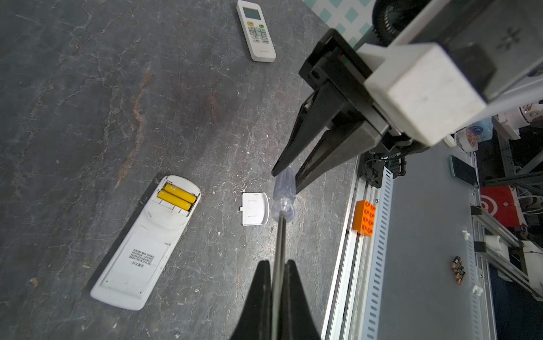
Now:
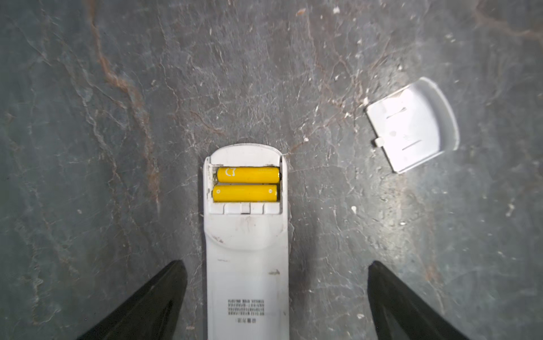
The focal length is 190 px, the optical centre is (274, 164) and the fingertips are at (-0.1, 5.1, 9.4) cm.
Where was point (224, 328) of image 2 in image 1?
[121, 265]
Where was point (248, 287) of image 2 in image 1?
[149, 246]
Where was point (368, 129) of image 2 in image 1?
[240, 202]
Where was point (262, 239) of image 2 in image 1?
[171, 224]
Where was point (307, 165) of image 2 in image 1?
[208, 204]
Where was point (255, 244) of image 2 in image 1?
[167, 225]
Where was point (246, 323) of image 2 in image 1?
[136, 266]
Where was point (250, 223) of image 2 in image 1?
[170, 214]
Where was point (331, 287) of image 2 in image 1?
[189, 269]
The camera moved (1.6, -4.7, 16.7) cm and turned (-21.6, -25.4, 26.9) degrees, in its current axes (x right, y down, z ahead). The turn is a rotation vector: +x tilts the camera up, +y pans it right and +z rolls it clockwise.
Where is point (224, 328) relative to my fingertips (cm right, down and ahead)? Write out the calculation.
In image 1: (121, 265)
Lens distortion: small
Corrected for the turn = (121, 265) rotated by (21.6, 25.4, -26.9) degrees = (266, 203)
Shift in y = 203 - 328 = -125 px
Pixels from centre = 203 - 164 = 39 px
Depth = (focal length × move down - pixels from centre × move ahead) / shift = (190 × (-4.7) - 39 × 16.7) / (-125) = (-893 - 651.3) / (-125) = -1544.3 / (-125) = 12.4 cm
Right of the camera ≈ -3.3 cm
Down from the camera ≈ 10.0 cm
Offset = (right, down, depth) - fingertips = (-3.3, 10.0, 12.4) - (-0.1, 5.1, 9.4) = (-3.2, 4.9, 3.0) cm
Between the fingers? no
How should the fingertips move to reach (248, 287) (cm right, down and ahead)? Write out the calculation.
In image 1: (149, 246)
Lens distortion: small
Corrected for the turn = (149, 246) rotated by (21.6, 25.4, -26.9) degrees = (276, 186)
Shift in y = 186 - 287 = -101 px
Pixels from centre = 186 - 164 = 22 px
Depth = (focal length × move down - pixels from centre × move ahead) / shift = (190 × (-4.7) - 22 × 16.7) / (-101) = (-893 - 367.4) / (-101) = -1260.4 / (-101) = 12.5 cm
Right of the camera ≈ -1.8 cm
Down from the camera ≈ 7.6 cm
Offset = (right, down, depth) - fingertips = (-1.8, 7.6, 12.5) - (-0.1, 5.1, 9.4) = (-1.7, 2.5, 3.1) cm
Between the fingers? no
